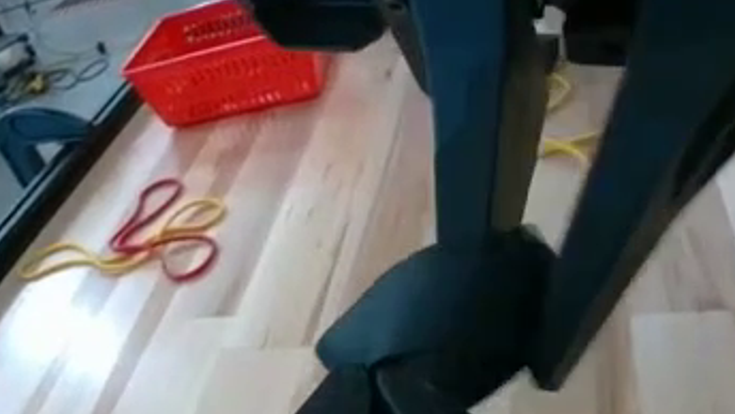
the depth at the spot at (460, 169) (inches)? 4.7 in
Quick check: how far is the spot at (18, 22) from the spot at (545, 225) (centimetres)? 507.1 cm
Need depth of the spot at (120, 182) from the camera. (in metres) 0.491 m
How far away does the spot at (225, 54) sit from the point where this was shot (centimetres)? 48.9 cm
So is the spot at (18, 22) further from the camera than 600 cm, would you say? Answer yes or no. no
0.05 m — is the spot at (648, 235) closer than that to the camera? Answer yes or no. no
